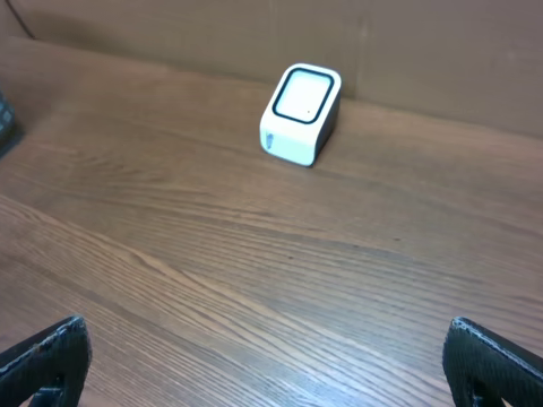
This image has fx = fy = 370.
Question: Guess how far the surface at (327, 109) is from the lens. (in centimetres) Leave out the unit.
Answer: 51

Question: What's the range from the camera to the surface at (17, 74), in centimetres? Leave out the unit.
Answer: 80

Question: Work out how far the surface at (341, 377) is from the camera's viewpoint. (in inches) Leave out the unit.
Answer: 15

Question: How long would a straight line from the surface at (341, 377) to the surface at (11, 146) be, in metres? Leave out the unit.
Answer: 0.67

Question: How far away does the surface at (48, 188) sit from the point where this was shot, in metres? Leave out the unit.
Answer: 0.59

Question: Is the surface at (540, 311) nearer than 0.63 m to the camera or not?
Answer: Yes.

